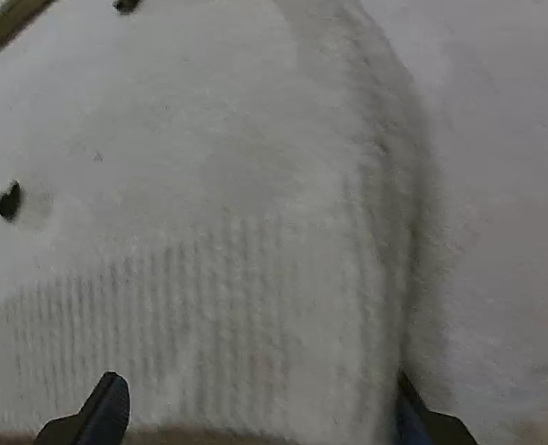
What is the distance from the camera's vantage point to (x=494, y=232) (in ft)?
0.397

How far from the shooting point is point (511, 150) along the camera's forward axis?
12.6 centimetres

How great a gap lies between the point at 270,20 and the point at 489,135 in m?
0.097

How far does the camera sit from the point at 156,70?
179mm

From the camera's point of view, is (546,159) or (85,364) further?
(85,364)

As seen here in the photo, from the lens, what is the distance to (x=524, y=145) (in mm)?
125

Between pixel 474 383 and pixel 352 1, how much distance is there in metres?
0.151

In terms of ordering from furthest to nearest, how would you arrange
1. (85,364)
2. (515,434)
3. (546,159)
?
(85,364) → (546,159) → (515,434)

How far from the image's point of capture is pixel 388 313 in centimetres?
11.0

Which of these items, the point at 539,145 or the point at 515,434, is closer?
the point at 515,434

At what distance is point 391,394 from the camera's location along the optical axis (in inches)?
4.05

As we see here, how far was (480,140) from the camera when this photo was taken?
0.132 metres

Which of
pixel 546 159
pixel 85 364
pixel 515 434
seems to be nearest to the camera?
pixel 515 434

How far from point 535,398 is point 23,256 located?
0.205m

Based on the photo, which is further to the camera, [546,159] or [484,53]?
[484,53]

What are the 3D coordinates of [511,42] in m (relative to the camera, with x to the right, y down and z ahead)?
(0.091, -0.071, 0.138)

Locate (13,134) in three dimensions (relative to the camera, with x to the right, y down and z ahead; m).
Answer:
(-0.146, -0.053, 0.212)

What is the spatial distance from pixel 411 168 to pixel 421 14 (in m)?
0.074

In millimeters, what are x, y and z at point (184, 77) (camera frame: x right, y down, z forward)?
(-36, -61, 171)

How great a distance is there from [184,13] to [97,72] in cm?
5.2

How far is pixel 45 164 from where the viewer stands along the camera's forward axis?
7.44 inches

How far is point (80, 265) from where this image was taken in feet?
0.514

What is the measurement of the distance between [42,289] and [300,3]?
159mm
